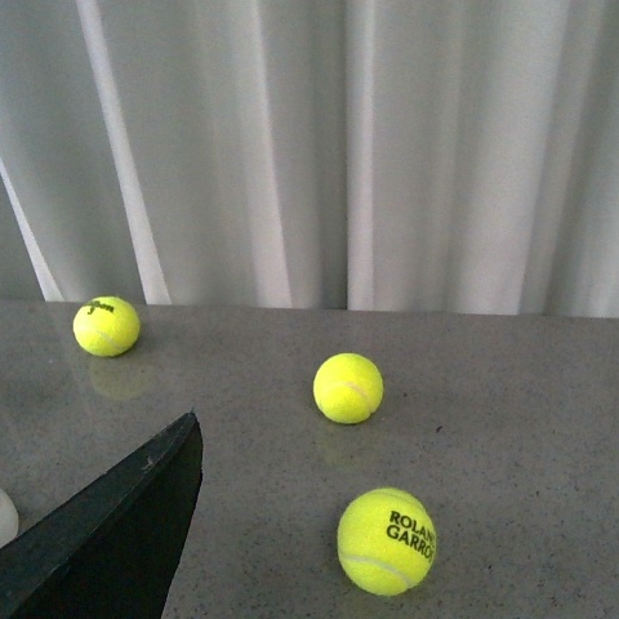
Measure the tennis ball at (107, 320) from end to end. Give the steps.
Actual size ~ 6.7 cm
Edges: (107, 297), (107, 356)
Size in the image = 356 - 297 = 59 px
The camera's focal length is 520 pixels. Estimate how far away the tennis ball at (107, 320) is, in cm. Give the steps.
Distance from the camera = focal length * actual size / size in the image = 520 * 6.7 / 59 = 59.1 cm
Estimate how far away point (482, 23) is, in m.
0.538
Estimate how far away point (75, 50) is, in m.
0.565
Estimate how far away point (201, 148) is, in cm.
62.4
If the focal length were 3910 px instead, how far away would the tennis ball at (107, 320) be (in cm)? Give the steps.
Distance from the camera = focal length * actual size / size in the image = 3910 * 6.7 / 59 = 444.0 cm
